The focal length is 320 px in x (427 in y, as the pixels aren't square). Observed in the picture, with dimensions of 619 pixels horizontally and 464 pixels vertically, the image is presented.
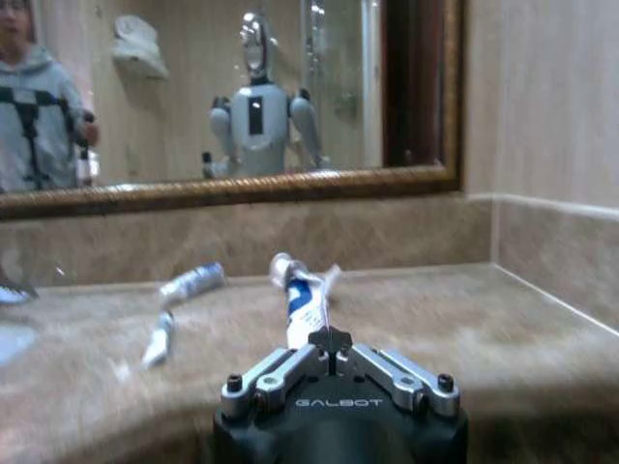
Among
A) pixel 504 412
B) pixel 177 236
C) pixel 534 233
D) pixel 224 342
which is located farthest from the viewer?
pixel 177 236

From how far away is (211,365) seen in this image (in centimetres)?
42.0

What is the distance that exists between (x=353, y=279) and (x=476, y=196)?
1.052 feet

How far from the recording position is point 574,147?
52.5 centimetres

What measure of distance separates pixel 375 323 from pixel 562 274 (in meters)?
0.337

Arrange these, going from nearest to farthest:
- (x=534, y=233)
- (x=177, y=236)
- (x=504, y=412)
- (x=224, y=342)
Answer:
(x=504, y=412), (x=224, y=342), (x=534, y=233), (x=177, y=236)

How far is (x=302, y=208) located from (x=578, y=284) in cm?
51.6

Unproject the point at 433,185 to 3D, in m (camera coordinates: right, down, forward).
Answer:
(0.274, -0.095, 0.710)

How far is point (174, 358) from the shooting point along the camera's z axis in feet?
1.452

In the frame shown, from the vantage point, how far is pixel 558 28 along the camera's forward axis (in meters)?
0.550

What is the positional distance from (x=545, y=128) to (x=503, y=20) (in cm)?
22.9

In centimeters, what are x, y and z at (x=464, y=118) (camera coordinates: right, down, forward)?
(34.2, -20.7, 70.3)

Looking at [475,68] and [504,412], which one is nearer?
[504,412]

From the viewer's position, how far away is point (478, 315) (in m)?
0.508

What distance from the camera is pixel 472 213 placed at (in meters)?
0.722

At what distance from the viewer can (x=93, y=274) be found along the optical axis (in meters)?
0.752

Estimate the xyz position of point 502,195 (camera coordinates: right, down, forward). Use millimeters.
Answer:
(428, -77, 706)

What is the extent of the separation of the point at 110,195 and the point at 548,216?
35.25 inches

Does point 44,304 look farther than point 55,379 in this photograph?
Yes

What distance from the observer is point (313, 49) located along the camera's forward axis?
1.935 ft

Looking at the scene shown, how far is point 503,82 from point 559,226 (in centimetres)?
28.8

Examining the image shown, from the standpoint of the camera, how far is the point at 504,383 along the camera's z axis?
1.190 ft

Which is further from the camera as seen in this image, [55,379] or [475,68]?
[475,68]
